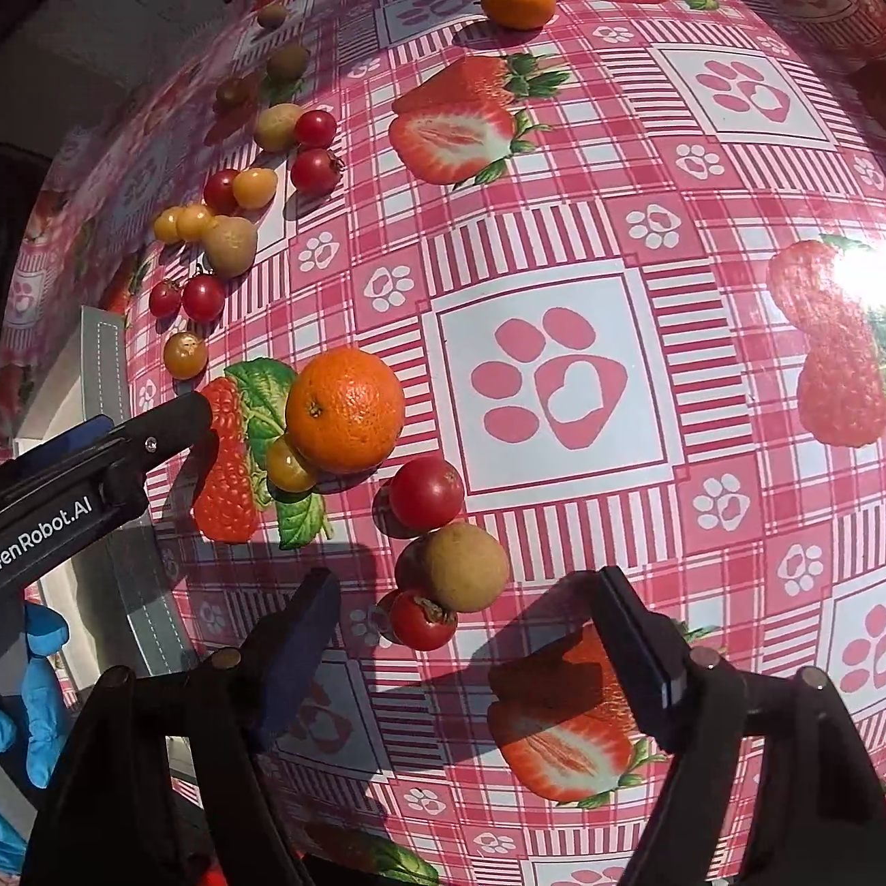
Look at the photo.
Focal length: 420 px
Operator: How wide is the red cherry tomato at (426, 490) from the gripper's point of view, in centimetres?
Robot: 2.3 centimetres
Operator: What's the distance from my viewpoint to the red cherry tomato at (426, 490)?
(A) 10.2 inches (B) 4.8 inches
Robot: (B)
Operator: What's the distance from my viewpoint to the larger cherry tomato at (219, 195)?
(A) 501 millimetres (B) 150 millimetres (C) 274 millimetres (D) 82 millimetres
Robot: (B)
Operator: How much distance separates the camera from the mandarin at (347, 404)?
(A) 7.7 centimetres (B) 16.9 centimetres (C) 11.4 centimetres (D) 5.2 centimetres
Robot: (C)
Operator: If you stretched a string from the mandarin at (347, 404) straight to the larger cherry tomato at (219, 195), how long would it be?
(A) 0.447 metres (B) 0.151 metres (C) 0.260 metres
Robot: (B)
